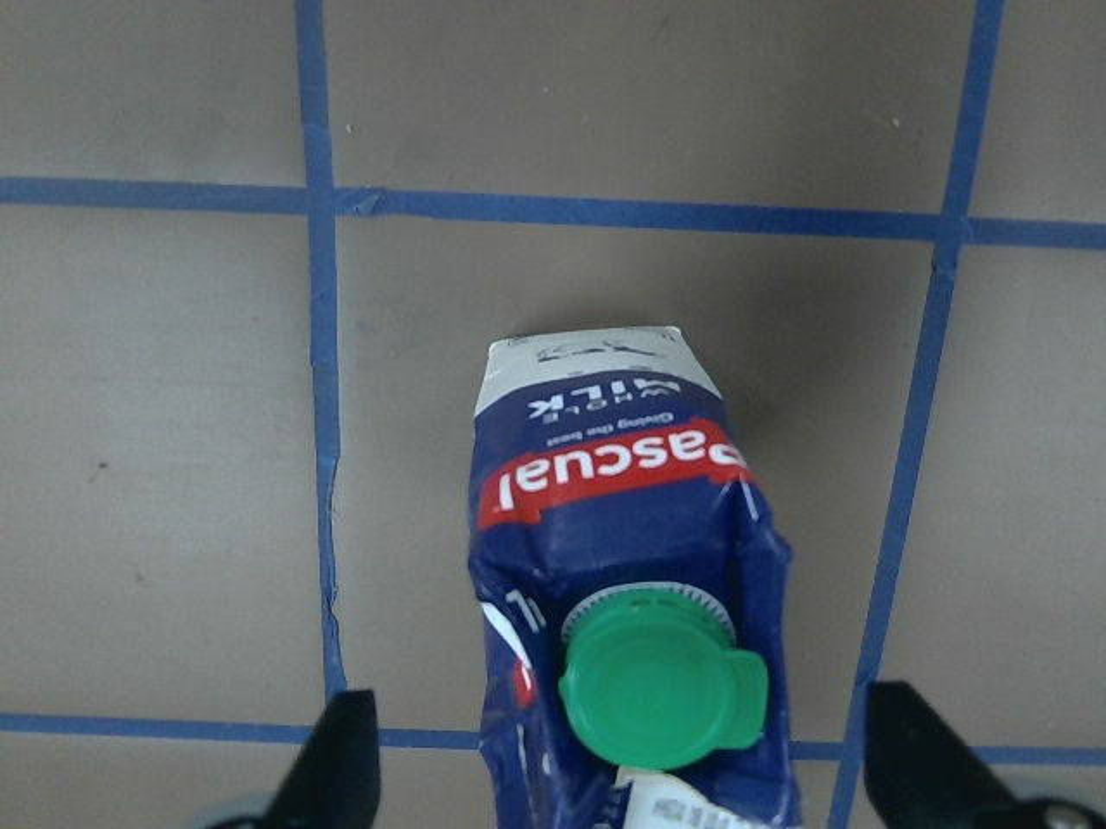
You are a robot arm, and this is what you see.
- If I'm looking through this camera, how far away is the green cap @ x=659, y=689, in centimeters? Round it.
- 14 centimeters
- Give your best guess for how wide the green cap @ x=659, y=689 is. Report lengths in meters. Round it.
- 0.03 meters
